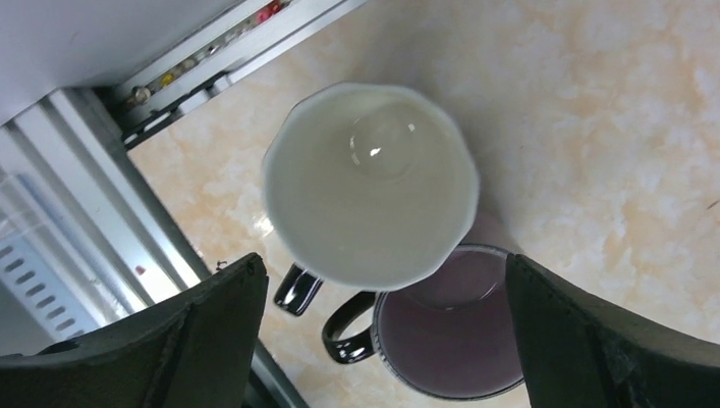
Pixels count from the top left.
Input: At what distance from the camera does the spot at pixel (438, 95) appear?
Output: 26.3 centimeters
Input: Can you tell me which is farther away, the spot at pixel (361, 367) or the spot at pixel (587, 88)?
Output: The spot at pixel (361, 367)
Input: Compared with the spot at pixel (187, 153), is the spot at pixel (451, 358) closer to the camera?
Output: Yes
Input: If I drew a straight line from the spot at pixel (451, 358) to the spot at pixel (438, 95), how long would it be?
Output: 15.4 centimeters
Input: The spot at pixel (80, 36): more than 40 centimeters from the lens or not?
Output: No
